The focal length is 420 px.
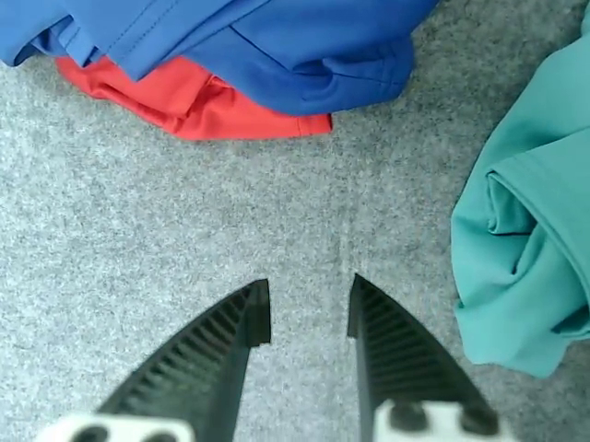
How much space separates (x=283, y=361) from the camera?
10.10 inches

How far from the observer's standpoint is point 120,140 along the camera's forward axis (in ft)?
0.80

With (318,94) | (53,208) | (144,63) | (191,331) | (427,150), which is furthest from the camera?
(53,208)

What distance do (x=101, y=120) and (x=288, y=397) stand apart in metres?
0.20

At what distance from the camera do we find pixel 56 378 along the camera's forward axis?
275 mm

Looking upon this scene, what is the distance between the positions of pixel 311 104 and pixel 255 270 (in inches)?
4.01

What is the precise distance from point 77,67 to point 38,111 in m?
0.05

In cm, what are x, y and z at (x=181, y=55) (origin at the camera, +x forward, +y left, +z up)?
(18.4, 4.9, 7.3)

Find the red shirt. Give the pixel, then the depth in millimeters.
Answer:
(204, 105), 223 millimeters

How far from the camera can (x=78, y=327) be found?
0.27 meters

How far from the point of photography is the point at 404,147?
22.9 cm

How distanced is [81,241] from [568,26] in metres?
0.30

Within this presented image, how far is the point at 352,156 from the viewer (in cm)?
23.3

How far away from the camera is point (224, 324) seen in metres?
0.11

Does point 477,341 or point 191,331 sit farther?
point 477,341

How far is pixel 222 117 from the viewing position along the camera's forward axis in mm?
225

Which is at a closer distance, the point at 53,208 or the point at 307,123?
the point at 307,123

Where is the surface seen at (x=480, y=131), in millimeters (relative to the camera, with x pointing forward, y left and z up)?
(224, -100, 49)
